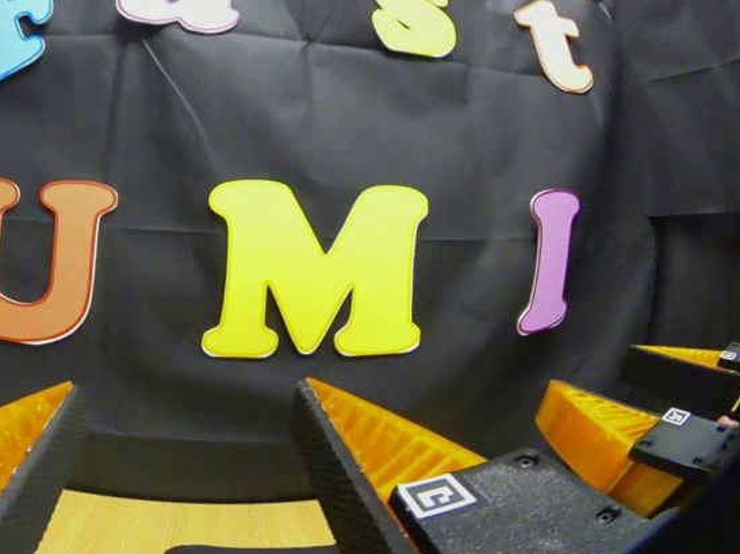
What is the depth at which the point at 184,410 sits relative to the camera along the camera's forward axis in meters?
0.604

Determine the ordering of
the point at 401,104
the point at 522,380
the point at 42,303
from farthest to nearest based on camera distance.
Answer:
the point at 522,380 > the point at 401,104 > the point at 42,303

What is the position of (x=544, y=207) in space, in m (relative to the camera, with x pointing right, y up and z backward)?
(0.363, 0.136, -0.822)

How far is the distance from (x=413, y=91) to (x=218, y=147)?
0.376 m

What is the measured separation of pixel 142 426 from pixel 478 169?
75.8 centimetres

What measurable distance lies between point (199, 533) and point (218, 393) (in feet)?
0.963

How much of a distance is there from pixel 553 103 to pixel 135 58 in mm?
875

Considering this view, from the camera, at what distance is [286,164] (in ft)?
2.120

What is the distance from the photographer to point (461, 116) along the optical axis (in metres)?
0.767

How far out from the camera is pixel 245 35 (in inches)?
24.82

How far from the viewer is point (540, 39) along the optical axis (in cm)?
84.1

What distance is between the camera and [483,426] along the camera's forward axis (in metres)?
0.817

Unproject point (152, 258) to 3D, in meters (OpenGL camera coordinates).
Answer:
(-0.320, 0.026, -0.582)

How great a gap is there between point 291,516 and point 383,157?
0.730 m

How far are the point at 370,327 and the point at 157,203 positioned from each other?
0.405 meters

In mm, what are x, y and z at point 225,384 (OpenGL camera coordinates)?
(-209, -193, -625)

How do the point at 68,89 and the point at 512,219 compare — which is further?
the point at 512,219

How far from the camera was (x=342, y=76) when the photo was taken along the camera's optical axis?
682 mm

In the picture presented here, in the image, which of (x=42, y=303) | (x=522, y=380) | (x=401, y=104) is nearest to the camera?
(x=42, y=303)

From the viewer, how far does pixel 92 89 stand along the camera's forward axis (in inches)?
21.76

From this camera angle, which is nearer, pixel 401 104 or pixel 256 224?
pixel 256 224

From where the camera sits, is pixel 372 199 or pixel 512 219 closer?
pixel 372 199

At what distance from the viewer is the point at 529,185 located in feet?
2.696
